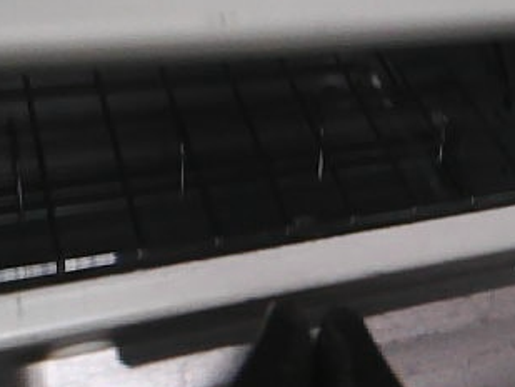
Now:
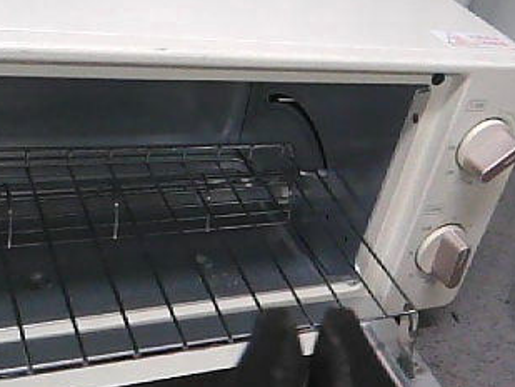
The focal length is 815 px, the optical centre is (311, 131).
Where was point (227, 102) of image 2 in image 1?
out of view
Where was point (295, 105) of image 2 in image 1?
out of view
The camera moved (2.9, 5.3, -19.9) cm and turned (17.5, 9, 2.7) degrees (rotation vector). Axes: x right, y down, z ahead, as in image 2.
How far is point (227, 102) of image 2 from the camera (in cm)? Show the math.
Same point in image 1: out of view, so can't triangulate
Estimated depth ~ 61.3 cm
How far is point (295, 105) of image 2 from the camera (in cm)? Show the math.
Same point in image 1: out of view, so can't triangulate
Estimated depth ~ 59.5 cm
